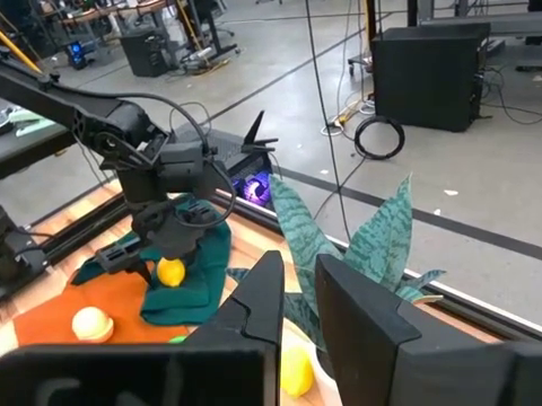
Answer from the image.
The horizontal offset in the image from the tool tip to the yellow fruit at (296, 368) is 3.3 centimeters to the right.
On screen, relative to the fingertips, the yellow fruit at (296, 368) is lower.
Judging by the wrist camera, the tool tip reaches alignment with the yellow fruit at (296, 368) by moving down.
